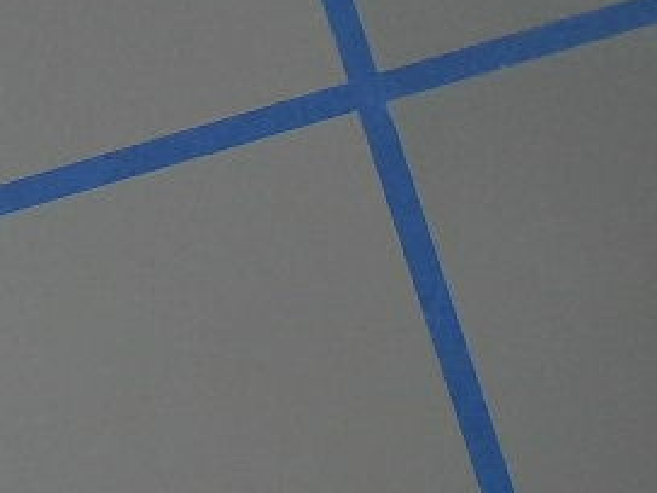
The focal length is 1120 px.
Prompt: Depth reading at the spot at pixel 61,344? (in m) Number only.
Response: 0.349

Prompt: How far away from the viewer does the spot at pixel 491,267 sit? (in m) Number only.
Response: 0.365

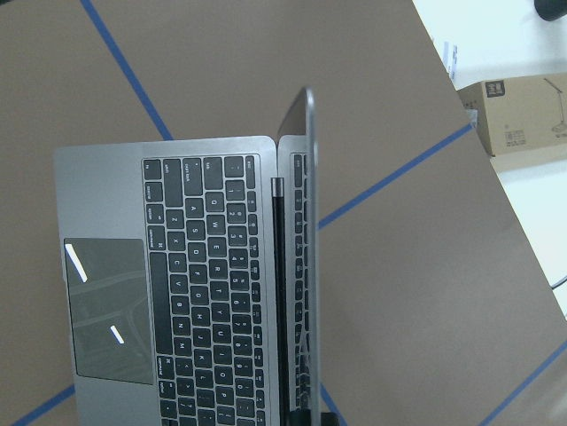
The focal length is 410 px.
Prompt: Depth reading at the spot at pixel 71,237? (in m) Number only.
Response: 0.286

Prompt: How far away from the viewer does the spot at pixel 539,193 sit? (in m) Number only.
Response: 0.720

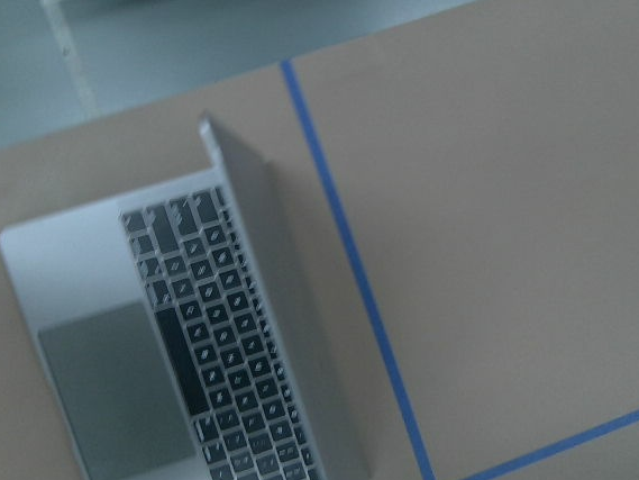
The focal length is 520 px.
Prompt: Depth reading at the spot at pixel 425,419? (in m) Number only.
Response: 0.457

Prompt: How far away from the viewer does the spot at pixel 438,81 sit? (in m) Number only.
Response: 0.444

